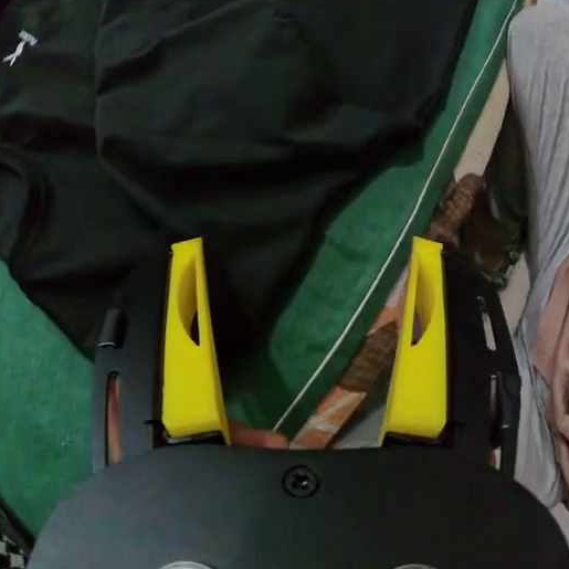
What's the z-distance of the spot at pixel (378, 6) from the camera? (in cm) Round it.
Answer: 24cm
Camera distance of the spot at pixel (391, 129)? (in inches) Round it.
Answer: 9in
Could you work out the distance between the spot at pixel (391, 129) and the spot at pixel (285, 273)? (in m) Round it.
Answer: 0.15m
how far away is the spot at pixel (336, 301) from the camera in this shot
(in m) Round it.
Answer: 0.23m
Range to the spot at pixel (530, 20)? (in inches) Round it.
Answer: 9in
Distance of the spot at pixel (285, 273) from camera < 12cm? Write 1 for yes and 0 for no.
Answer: 0
